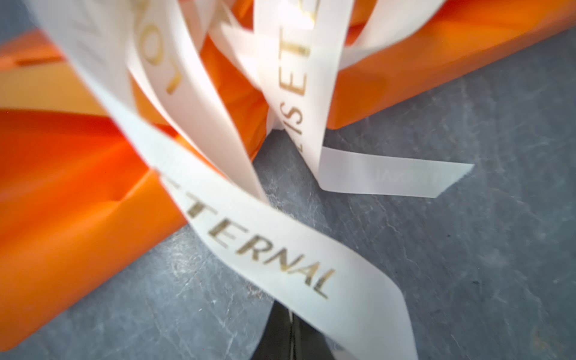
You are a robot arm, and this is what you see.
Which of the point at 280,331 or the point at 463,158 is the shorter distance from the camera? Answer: The point at 280,331 is nearer.
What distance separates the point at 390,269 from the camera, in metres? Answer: Maybe 0.147 m.
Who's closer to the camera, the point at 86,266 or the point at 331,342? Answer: It looks like the point at 86,266 is nearer.
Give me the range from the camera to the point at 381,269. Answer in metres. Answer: Estimated at 0.146 m.
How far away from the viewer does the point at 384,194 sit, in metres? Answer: Roughly 0.145 m from the viewpoint.
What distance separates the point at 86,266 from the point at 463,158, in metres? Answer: Around 0.223 m, point to point.
